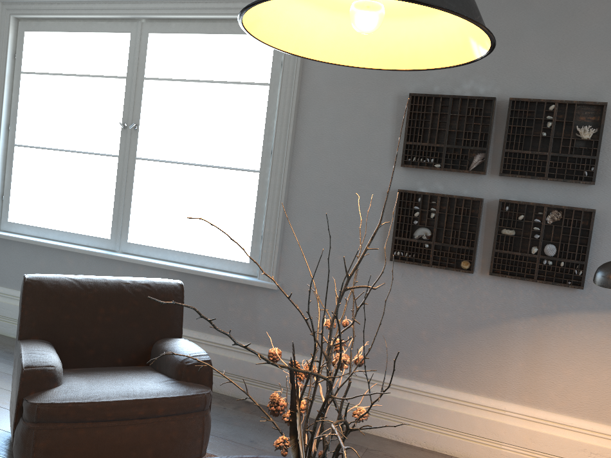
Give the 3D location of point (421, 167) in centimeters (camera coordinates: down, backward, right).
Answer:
(-35, -320, 65)

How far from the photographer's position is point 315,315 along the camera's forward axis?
351cm

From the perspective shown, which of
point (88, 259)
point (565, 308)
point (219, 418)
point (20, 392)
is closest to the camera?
point (20, 392)

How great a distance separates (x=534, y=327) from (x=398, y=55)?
2.19 m

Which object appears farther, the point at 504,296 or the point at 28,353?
the point at 504,296

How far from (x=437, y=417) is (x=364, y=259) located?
977 mm

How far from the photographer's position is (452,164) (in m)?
3.14

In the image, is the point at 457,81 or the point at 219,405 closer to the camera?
the point at 457,81

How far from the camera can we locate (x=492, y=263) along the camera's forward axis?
3.06 metres

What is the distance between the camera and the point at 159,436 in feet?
7.64

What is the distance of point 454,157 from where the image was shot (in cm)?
318

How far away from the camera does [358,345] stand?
11.2 feet

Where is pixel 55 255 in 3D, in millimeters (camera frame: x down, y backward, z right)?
(193, -4249, -1856)

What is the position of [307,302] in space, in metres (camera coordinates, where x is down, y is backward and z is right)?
(0.45, -3.52, 0.01)

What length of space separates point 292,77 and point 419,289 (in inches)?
59.0

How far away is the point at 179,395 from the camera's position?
2.41 meters

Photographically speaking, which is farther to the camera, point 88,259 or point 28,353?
point 88,259

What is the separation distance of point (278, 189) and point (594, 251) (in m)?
1.81

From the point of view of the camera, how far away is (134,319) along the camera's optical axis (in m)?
2.94

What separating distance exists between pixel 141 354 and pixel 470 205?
1933mm

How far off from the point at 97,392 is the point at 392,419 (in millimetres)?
1726

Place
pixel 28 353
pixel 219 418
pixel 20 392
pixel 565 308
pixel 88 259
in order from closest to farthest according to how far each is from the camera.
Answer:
pixel 20 392
pixel 28 353
pixel 565 308
pixel 219 418
pixel 88 259

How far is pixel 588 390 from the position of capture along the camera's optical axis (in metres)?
2.96
